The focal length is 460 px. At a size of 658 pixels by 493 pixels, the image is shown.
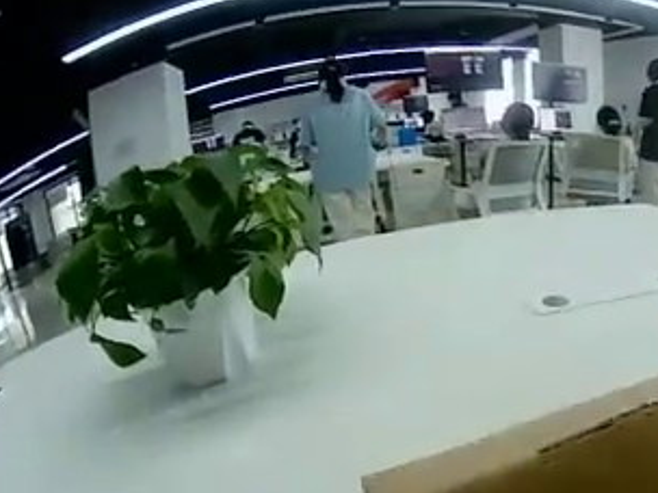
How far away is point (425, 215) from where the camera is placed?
125.53 inches

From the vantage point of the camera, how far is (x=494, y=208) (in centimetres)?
262.0

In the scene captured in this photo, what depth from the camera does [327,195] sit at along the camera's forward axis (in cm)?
291.5

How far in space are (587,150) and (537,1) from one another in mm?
2791

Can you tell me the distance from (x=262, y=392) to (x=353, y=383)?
0.377ft

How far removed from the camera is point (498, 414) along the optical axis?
380 millimetres

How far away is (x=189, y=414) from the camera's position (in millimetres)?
524

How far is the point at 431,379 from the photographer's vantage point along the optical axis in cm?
46.4

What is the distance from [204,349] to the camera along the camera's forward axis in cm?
56.5

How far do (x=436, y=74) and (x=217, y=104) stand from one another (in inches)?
175.66

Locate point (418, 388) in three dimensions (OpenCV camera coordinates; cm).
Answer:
(9.3, 14.9, 45.6)

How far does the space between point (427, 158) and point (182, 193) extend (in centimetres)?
298.4

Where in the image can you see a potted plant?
(193,251)

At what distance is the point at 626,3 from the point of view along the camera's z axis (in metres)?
4.038

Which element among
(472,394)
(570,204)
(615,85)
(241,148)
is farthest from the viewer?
(615,85)

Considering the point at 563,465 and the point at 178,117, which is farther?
the point at 178,117

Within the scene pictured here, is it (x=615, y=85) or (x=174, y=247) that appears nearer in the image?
(x=174, y=247)

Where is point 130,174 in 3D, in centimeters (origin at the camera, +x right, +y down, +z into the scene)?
(-24.8, -10.2, 52.3)
